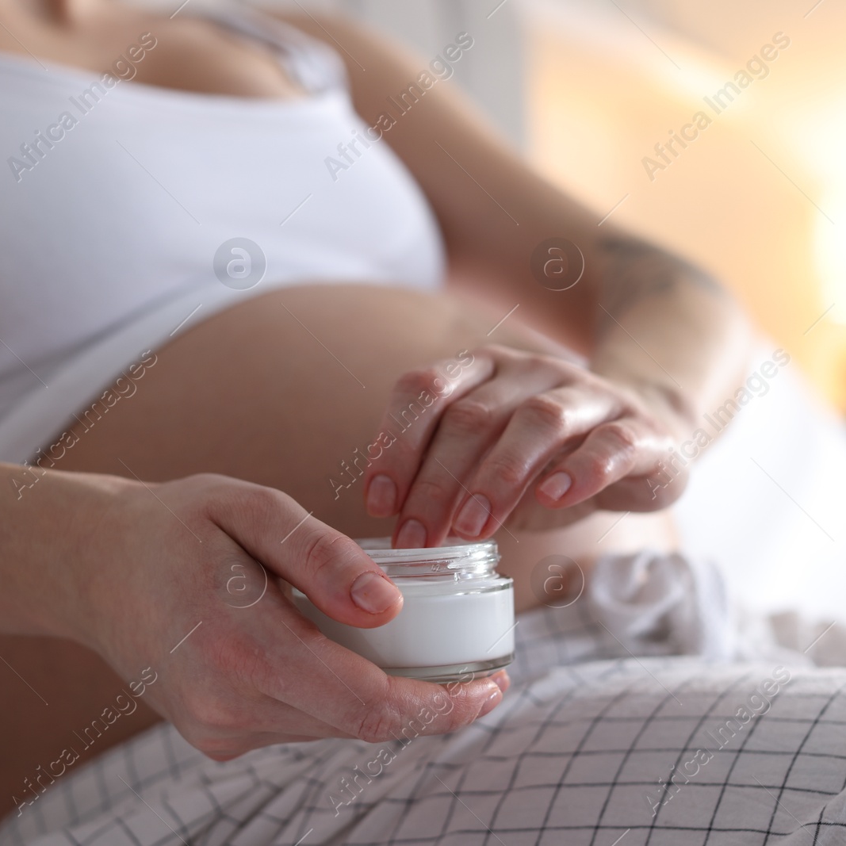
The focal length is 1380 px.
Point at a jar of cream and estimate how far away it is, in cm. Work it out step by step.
Location: (434, 614)
Edges: (297, 609), (511, 606)
Size in pixels = √((511 − 297)² + (609 − 606)²) = 214 px
True size ≈ 6.7 cm
Distance = focal length × true size ÷ size in pixels = 1380 × 6.7 ÷ 214 = 43.2 cm
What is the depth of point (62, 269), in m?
0.629
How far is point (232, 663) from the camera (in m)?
0.407
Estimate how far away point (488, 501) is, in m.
0.475
